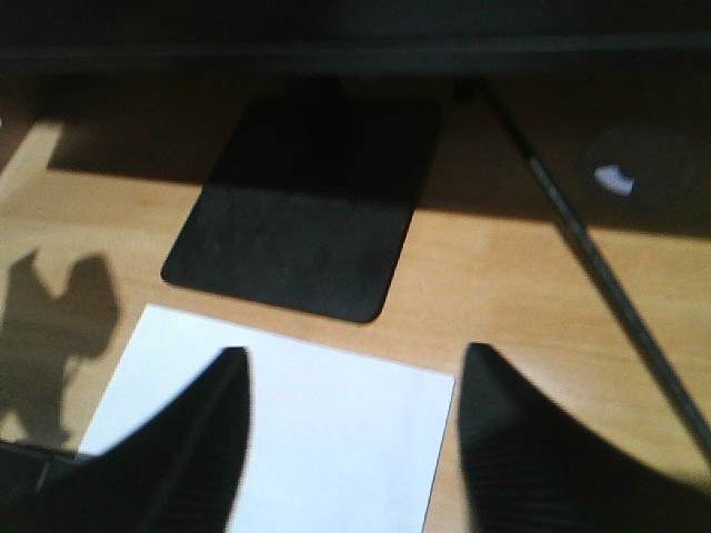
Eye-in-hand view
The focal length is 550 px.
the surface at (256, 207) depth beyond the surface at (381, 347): 9.5 centimeters
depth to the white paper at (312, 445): 30.1 centimeters
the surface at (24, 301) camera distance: 44.3 centimeters
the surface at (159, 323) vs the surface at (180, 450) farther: The surface at (159, 323)
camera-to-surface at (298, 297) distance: 36.2 centimeters
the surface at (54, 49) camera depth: 32.5 centimeters
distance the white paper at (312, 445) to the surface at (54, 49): 27.3 centimeters
